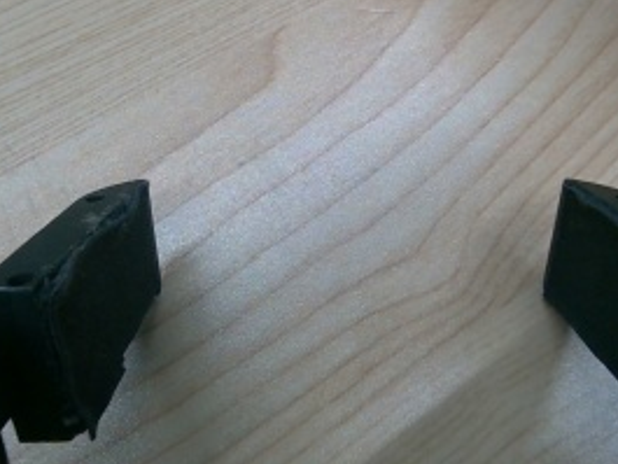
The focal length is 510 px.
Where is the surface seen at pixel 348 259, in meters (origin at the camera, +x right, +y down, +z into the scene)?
(0.008, 0.006, 0.103)

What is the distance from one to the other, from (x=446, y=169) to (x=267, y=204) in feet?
0.133

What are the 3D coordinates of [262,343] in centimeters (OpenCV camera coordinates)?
(-0.9, 2.1, 9.7)

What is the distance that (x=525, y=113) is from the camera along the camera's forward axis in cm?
11.7

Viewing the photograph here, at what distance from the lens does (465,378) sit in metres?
0.094

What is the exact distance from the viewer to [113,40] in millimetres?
127

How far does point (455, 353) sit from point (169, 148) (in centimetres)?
7.5

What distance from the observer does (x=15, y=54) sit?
0.412ft

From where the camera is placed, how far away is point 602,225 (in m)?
0.074

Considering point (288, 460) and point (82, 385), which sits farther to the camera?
point (288, 460)

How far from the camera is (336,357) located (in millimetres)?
95

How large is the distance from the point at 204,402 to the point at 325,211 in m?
0.045

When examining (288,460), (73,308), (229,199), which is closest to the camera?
(73,308)

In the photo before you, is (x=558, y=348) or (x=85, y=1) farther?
(x=85, y=1)

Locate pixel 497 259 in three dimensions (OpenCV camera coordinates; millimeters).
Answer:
(39, 6, 103)

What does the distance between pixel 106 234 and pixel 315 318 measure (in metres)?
0.042

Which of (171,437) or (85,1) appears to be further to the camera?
(85,1)

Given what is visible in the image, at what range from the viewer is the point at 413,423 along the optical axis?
3.57 inches

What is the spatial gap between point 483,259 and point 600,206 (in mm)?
30

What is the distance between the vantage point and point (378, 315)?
9.9cm

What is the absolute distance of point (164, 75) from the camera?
0.123m

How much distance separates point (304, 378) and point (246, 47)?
0.266 feet

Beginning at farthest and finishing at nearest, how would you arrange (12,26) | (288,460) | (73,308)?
(12,26) > (288,460) > (73,308)
